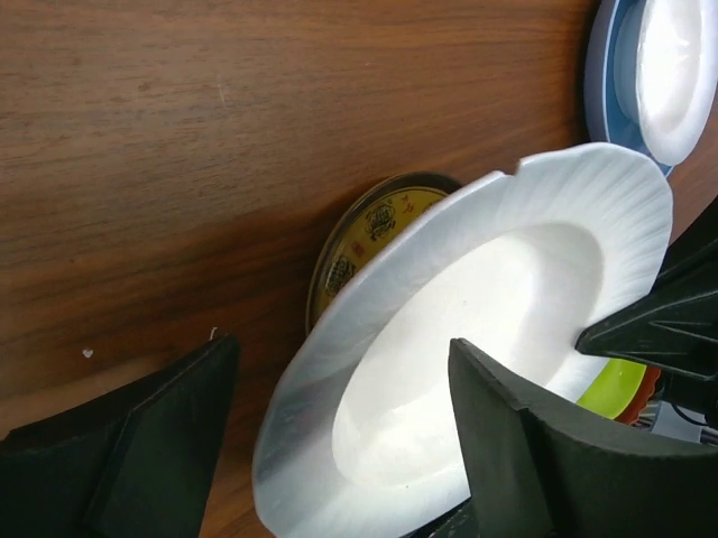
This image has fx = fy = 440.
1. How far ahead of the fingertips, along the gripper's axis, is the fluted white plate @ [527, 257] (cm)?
Approximately 5.4 cm.
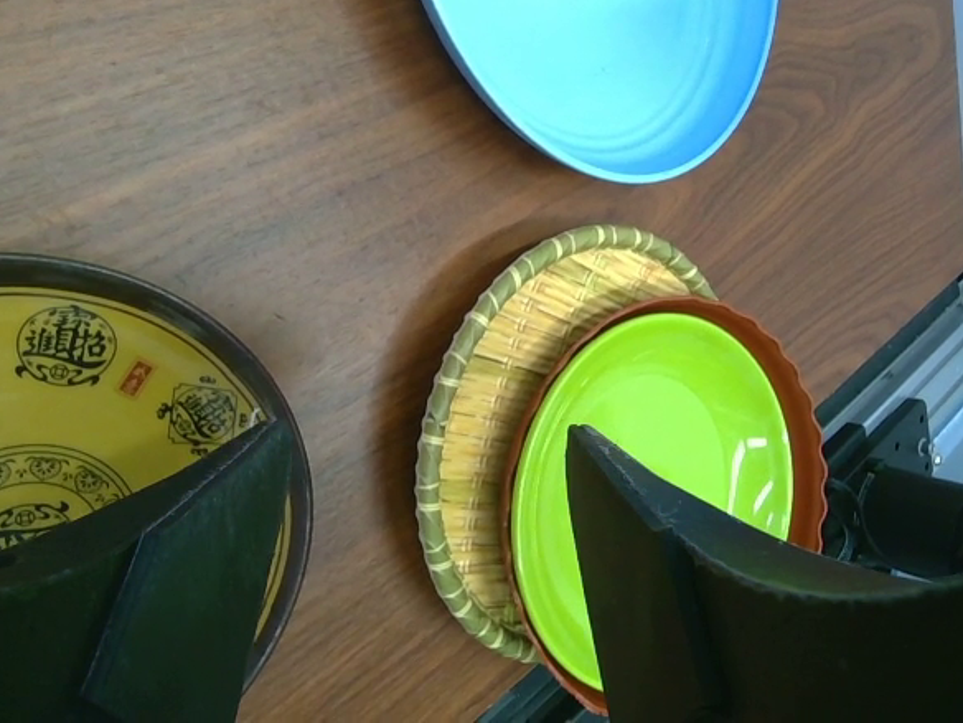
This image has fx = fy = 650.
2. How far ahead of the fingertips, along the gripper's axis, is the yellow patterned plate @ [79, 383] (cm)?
Approximately 2.4 cm.
